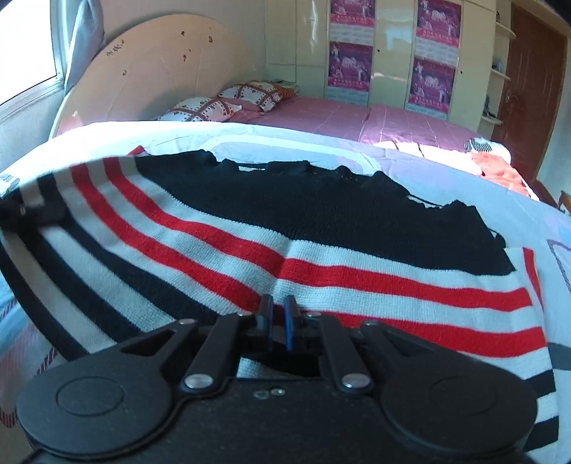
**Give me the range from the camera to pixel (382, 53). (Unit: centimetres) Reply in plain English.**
Approximately 173.2 centimetres.

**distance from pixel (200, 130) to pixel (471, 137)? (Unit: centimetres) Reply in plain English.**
Straight line: 163.2 centimetres.

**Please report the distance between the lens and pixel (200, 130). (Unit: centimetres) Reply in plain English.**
I'd say 42.2 centimetres.

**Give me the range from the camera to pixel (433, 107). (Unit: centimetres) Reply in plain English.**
186.7 centimetres.

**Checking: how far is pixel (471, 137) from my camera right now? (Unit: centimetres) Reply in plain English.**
I'd estimate 124.5 centimetres.

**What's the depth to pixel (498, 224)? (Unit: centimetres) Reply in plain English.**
That's 23.4 centimetres.

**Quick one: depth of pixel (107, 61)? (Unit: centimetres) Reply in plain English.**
Approximately 78.0 centimetres.

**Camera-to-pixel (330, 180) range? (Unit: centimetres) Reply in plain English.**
Maybe 25.3 centimetres.

